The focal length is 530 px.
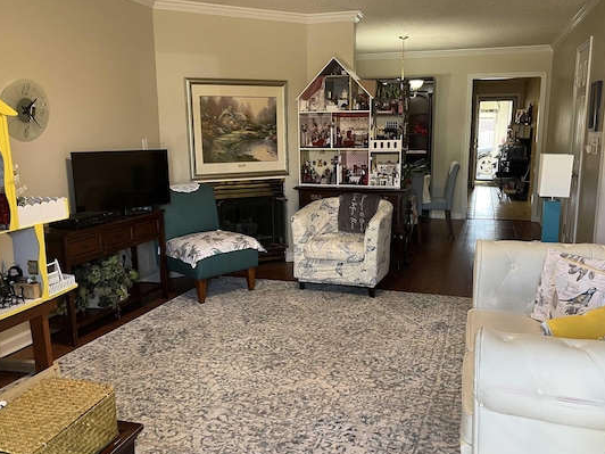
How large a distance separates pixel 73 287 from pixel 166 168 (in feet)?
5.18

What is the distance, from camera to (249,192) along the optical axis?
558 cm

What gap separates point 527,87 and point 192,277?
10884 millimetres

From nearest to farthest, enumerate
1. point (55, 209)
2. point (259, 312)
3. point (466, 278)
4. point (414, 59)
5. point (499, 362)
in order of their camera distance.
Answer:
point (499, 362), point (55, 209), point (259, 312), point (466, 278), point (414, 59)

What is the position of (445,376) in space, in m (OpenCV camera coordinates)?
(0.83, 0.86, 3.05)

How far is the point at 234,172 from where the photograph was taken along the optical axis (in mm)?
5552

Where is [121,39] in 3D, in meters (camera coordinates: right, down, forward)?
(-1.55, -1.61, 4.66)

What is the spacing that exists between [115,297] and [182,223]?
3.22 ft

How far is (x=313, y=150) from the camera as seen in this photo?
573 centimetres

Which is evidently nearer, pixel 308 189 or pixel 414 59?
pixel 308 189

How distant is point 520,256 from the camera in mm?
2856

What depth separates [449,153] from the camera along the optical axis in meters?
8.36

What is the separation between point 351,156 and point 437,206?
1.87 meters

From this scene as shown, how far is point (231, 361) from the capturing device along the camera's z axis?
3339 millimetres

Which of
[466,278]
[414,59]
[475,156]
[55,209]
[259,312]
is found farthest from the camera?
[475,156]

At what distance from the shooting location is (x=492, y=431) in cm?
164

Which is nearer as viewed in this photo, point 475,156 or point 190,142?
point 190,142

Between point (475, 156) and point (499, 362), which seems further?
point (475, 156)

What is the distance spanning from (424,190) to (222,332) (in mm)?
3942

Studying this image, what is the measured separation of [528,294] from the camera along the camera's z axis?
2.82m

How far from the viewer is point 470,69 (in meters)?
8.01

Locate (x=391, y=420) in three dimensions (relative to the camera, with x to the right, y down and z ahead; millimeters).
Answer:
(439, 950, 2604)

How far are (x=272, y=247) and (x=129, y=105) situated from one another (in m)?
2.03
